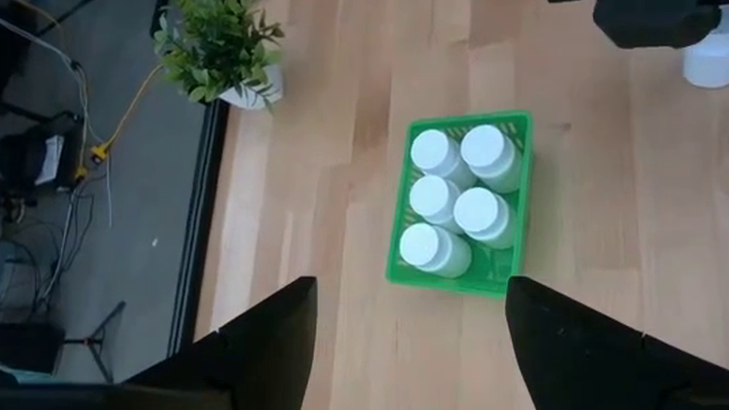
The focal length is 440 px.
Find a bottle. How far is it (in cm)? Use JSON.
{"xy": [437, 253], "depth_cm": 35.8}
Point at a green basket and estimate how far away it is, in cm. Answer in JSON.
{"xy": [497, 265], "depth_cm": 39.2}
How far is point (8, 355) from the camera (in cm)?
251.5
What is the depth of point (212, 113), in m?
0.682
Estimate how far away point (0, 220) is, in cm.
354.5
